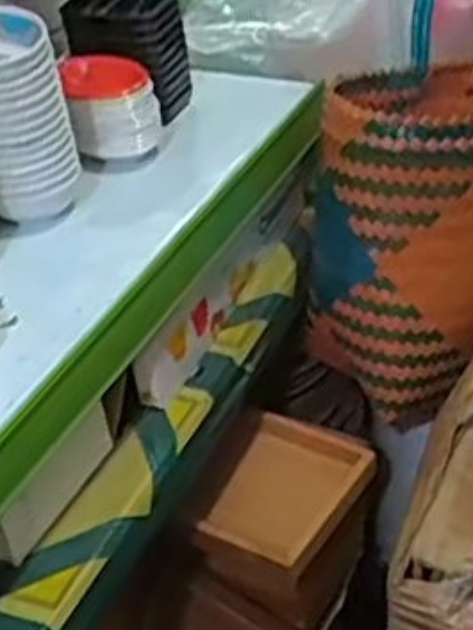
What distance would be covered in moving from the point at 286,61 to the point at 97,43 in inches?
11.16

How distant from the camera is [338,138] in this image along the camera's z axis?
3.050 feet

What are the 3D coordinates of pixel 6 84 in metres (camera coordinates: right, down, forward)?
(-0.173, -0.173, 0.815)

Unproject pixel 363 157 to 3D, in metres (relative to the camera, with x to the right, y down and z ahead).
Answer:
(0.111, -0.136, 0.898)

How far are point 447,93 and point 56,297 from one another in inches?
19.83

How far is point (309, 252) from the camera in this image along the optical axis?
1027 millimetres

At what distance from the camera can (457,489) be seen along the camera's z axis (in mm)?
765

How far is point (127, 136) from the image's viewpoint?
0.937 meters

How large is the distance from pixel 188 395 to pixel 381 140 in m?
0.274

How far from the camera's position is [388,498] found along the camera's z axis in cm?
123.9

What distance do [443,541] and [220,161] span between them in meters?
0.396

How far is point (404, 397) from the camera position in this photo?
97.6 centimetres

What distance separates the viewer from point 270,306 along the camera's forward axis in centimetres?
99.5

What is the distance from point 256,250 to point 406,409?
213 millimetres

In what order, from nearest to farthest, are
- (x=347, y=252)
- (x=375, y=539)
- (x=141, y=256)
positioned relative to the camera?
(x=141, y=256)
(x=347, y=252)
(x=375, y=539)

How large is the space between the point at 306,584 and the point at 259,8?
0.648m

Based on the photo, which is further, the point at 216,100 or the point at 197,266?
the point at 216,100

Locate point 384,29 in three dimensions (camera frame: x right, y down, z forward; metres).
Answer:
(0.158, -0.300, 1.107)

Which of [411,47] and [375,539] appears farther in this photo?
[375,539]

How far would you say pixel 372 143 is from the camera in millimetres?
888

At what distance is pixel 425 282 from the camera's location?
0.929 meters

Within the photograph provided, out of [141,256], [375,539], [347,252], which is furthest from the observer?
[375,539]
